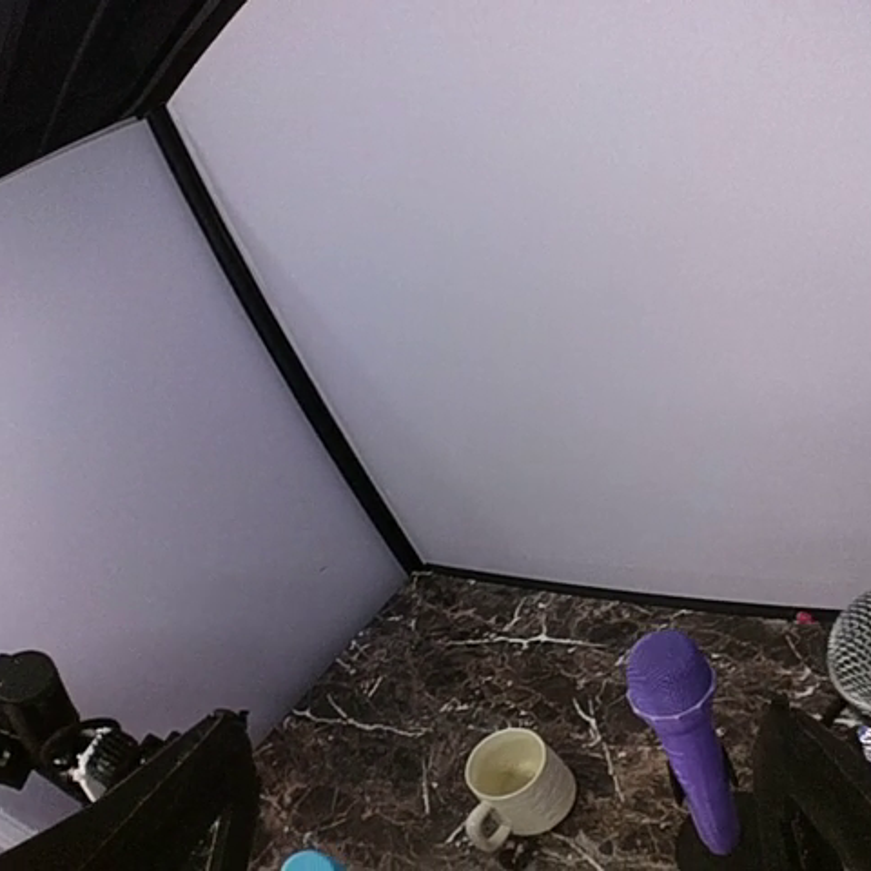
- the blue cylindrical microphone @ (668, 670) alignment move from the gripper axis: Right by 0.08 m, then down by 0.15 m.
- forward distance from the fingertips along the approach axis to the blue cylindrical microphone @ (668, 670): 0.16 m.
